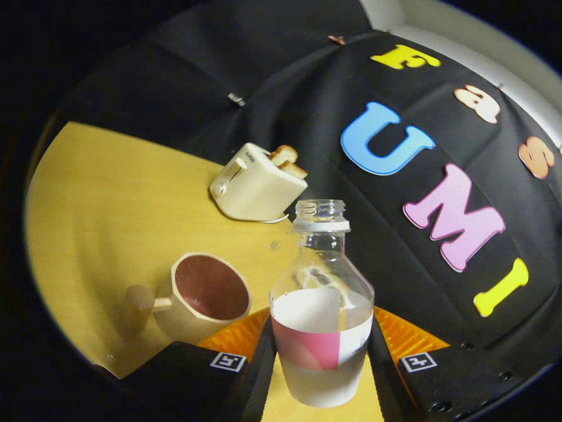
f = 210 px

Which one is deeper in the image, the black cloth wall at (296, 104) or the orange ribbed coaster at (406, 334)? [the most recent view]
the black cloth wall

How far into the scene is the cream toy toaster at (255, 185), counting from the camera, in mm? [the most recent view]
450 millimeters

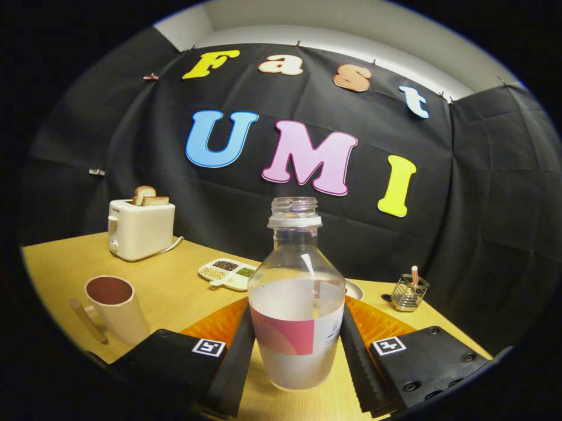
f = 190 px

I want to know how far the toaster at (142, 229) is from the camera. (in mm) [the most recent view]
414 millimeters

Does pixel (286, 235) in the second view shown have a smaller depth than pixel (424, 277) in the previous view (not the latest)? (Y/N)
Y

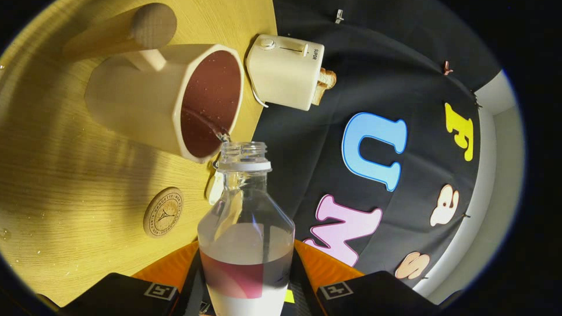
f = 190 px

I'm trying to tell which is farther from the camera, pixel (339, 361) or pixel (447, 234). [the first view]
pixel (447, 234)

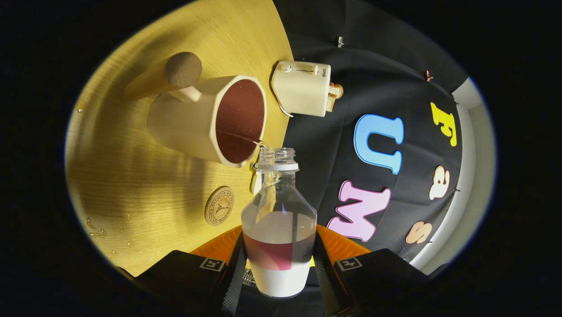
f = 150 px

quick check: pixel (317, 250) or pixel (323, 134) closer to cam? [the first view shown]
pixel (317, 250)

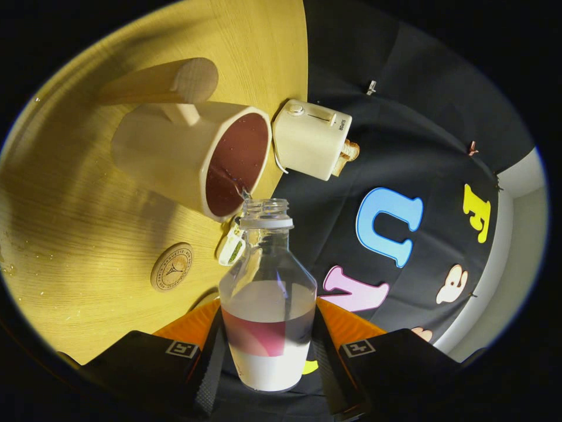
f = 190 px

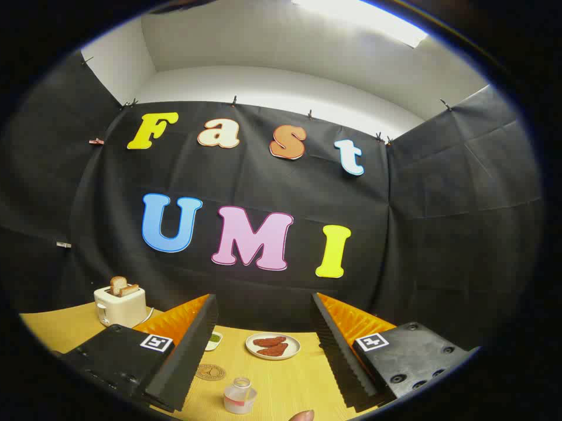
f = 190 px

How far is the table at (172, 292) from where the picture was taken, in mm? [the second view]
321 millimeters

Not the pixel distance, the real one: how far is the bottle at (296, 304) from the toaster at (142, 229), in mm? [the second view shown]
502 millimeters

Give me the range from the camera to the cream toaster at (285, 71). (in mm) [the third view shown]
359 millimeters

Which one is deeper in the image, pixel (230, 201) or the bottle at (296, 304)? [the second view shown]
pixel (230, 201)

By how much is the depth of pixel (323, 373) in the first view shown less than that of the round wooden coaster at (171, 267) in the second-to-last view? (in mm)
130 millimeters

